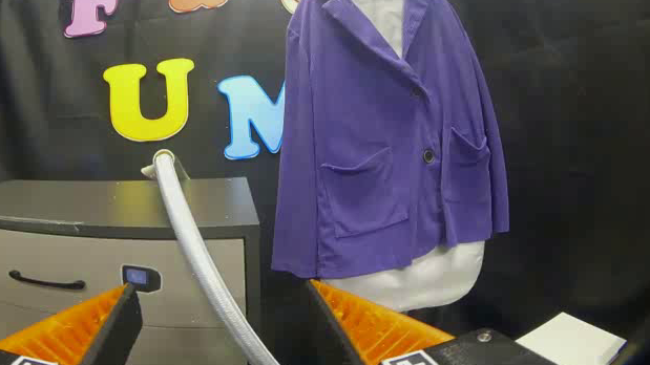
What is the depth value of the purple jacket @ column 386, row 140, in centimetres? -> 53.6 centimetres
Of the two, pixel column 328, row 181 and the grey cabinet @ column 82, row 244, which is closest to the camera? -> the grey cabinet @ column 82, row 244
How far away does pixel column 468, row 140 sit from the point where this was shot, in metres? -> 0.553 metres
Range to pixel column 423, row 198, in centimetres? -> 53.3 centimetres
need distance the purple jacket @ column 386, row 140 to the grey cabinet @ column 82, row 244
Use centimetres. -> 44.9 centimetres
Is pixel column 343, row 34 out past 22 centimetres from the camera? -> yes
